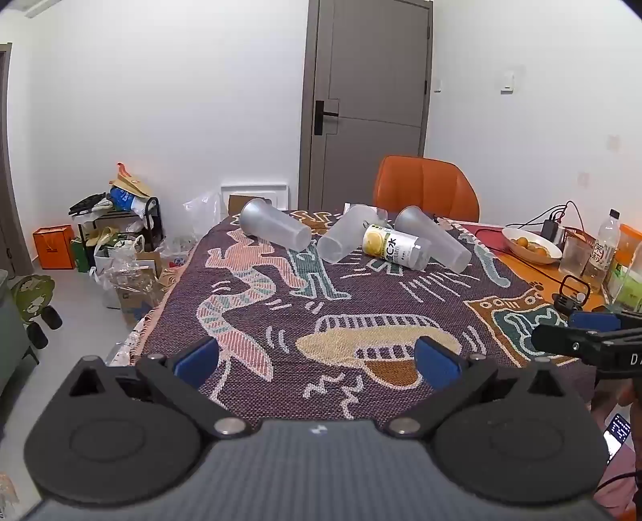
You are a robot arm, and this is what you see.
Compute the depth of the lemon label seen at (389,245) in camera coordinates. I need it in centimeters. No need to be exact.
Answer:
56cm
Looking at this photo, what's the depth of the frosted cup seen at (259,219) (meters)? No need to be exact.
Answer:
0.62m
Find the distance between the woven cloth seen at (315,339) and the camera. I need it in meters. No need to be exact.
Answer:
0.38m
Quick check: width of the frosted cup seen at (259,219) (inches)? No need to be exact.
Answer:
3in
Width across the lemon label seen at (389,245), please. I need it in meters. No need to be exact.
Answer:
0.06m
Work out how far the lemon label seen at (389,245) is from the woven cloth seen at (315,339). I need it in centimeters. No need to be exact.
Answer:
26cm
